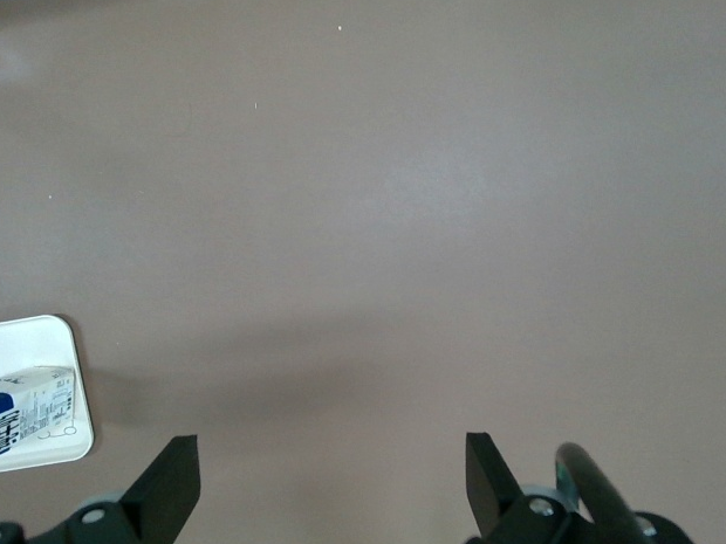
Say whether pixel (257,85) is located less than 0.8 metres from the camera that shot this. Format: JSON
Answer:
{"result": true}
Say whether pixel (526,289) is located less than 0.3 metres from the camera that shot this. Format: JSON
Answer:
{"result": false}
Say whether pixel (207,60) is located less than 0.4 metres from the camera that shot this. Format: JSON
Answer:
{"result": false}
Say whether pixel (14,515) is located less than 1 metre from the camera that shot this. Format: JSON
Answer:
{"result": true}
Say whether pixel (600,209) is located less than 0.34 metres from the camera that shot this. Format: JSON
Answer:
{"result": false}
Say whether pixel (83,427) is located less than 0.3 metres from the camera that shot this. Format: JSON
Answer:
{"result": false}
